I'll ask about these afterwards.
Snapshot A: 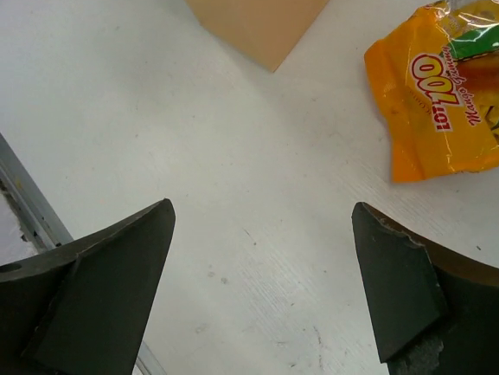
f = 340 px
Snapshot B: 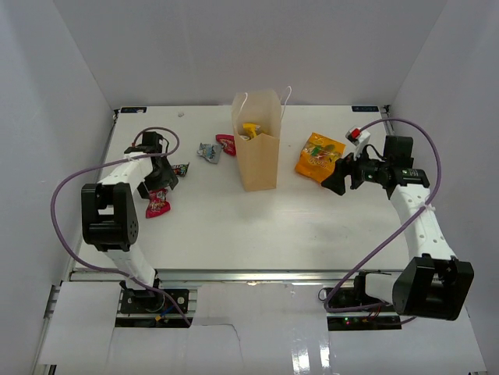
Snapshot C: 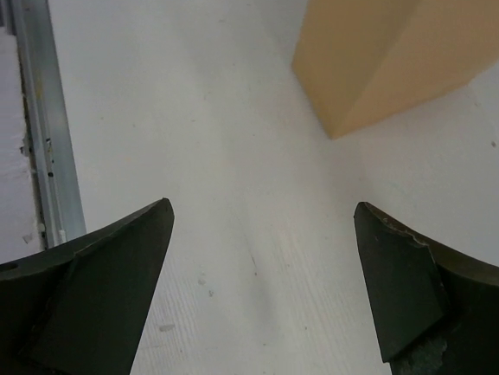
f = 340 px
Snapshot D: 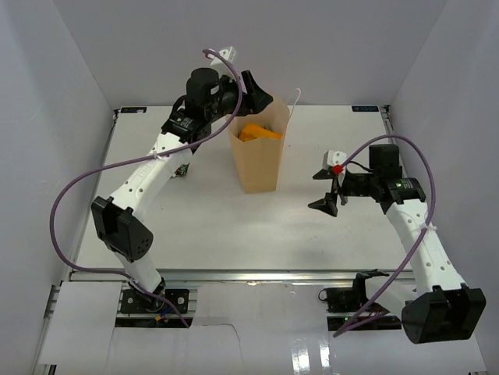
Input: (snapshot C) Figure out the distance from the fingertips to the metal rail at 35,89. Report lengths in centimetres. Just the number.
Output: 38.2
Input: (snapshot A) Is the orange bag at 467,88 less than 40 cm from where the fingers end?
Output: yes
